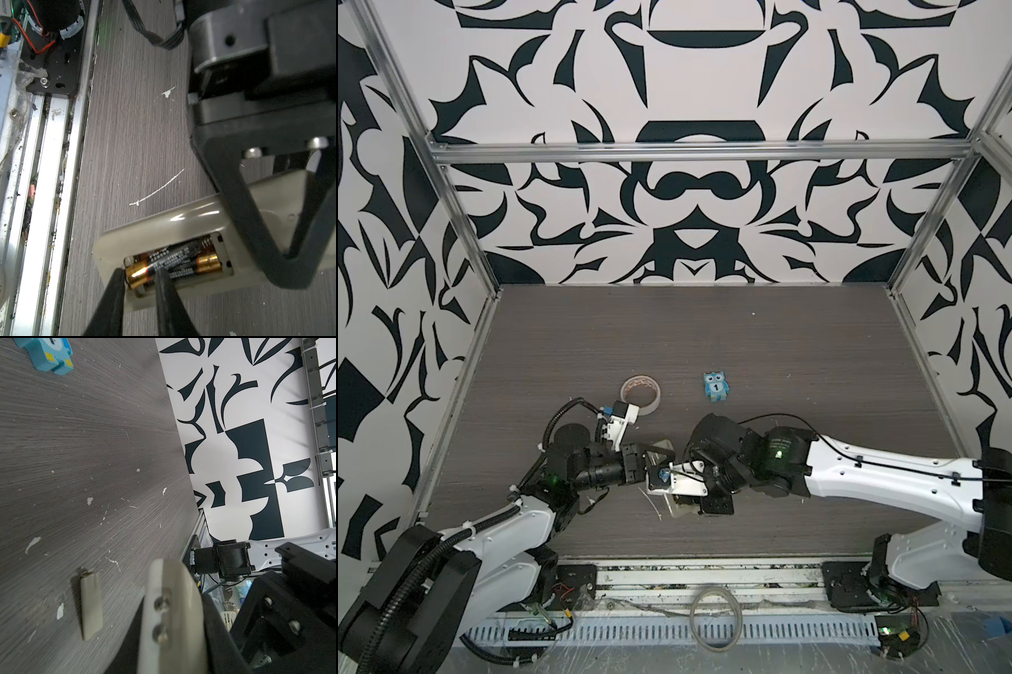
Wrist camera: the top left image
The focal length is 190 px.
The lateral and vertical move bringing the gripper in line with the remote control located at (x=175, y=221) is 2.0 centimeters to the right and 1.8 centimeters up.
